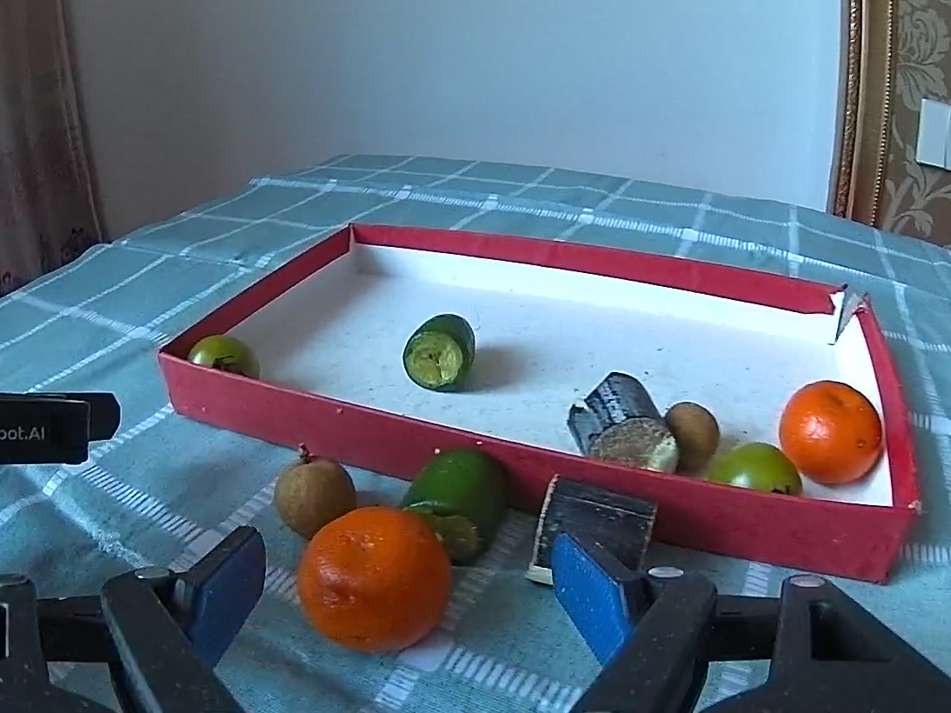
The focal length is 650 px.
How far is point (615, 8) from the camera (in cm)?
73.2
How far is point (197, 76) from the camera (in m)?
0.944
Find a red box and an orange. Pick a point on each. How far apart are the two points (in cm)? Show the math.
Red box: at (842, 540), depth: about 17.7 cm
Orange: at (374, 579), depth: about 16.8 cm
Offset across the image: about 15.3 cm
Depth offset = 17.7 - 16.8 = 0.9 cm
Straight-line distance = sqrt(offset across the image^2 + depth offset^2) = sqrt(15.3^2 + 0.9^2) = 15.3 cm
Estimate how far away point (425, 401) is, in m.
0.294
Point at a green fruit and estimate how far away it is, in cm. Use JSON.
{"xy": [755, 465], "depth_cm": 19.5}
